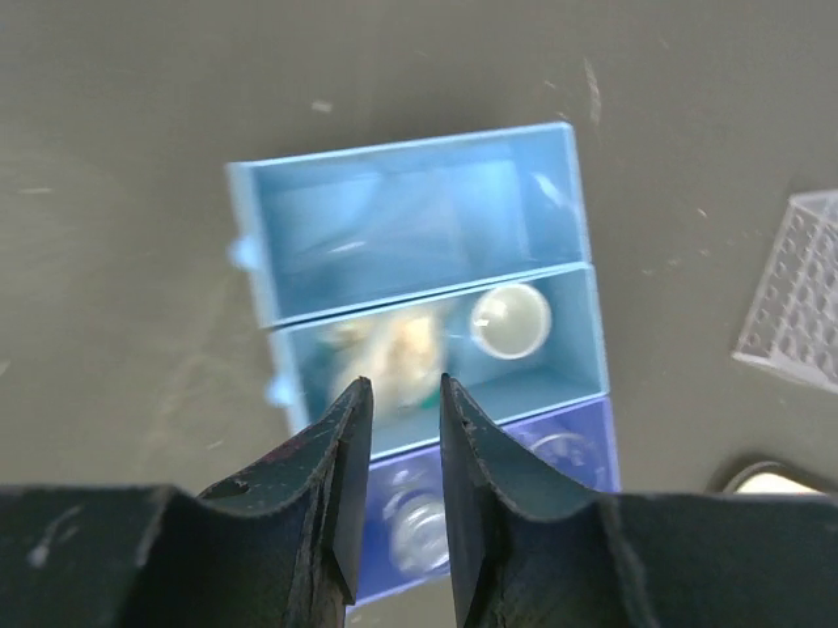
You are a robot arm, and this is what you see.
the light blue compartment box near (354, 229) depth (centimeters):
31.1
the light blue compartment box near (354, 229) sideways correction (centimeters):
left 3.5
